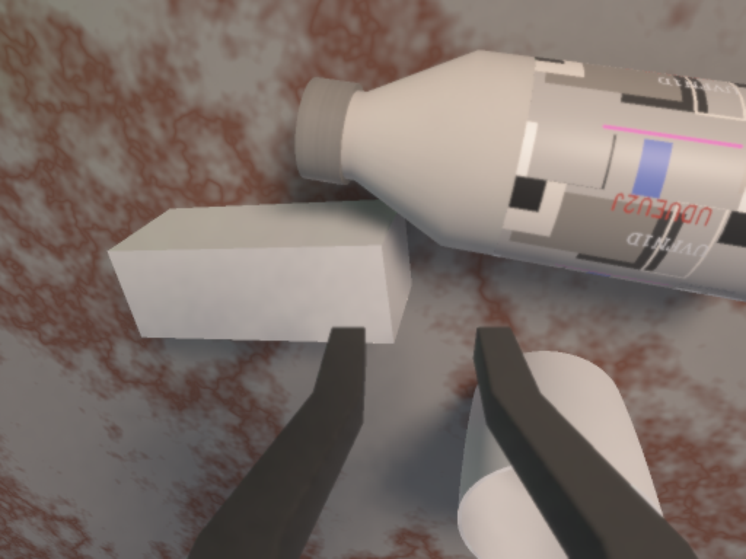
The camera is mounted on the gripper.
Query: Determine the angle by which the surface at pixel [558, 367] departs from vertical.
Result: 4 degrees
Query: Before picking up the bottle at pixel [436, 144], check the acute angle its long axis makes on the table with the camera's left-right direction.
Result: 6 degrees
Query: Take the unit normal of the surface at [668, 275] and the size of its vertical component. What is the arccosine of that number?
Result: 40 degrees
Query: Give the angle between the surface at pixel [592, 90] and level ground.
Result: 59 degrees
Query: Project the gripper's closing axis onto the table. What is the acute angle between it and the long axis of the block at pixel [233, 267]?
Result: 6 degrees
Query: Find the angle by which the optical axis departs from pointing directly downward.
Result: 32 degrees
